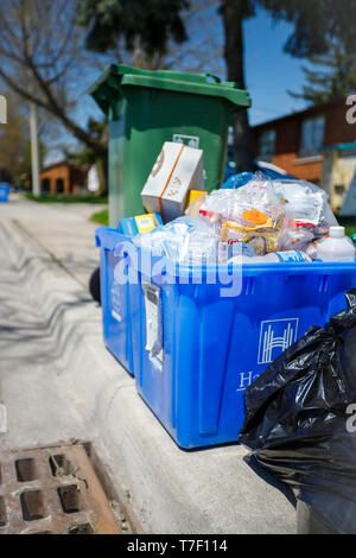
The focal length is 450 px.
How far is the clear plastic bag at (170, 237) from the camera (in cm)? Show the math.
Opposite edges: (133, 240), (218, 240)
True span ≈ 33.8 cm
Apparent span = 218 - 133 = 85 px
Distance from the camera = focal length * true span / apparent span = 450 * 33.8 / 85 = 178.9 cm
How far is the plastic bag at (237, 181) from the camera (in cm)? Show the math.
Opposite edges: (221, 188), (252, 172)
True span ≈ 18.9 cm
Apparent span = sqrt((252 - 221)^2 + (188 - 172)^2) = 35 px
Distance from the camera = focal length * true span / apparent span = 450 * 18.9 / 35 = 243.0 cm
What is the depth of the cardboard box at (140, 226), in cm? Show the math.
Opposite edges: (118, 229), (161, 220)
True span ≈ 22.1 cm
Apparent span = sqrt((161 - 118)^2 + (229 - 220)^2) = 44 px
Distance from the camera = focal length * true span / apparent span = 450 * 22.1 / 44 = 226.0 cm
